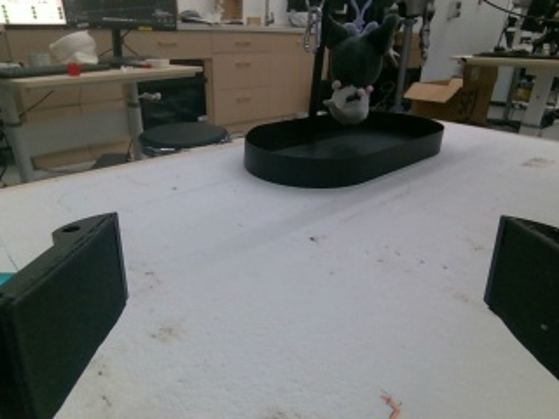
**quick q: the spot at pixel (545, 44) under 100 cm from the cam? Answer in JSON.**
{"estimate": false}

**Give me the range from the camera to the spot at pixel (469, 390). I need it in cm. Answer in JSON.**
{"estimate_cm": 16.3}

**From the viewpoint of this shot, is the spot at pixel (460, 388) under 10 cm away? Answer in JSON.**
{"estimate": false}

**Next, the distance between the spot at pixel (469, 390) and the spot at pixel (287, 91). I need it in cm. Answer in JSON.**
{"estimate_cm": 318.1}

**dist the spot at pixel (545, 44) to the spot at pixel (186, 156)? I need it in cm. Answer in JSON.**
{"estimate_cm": 236.2}

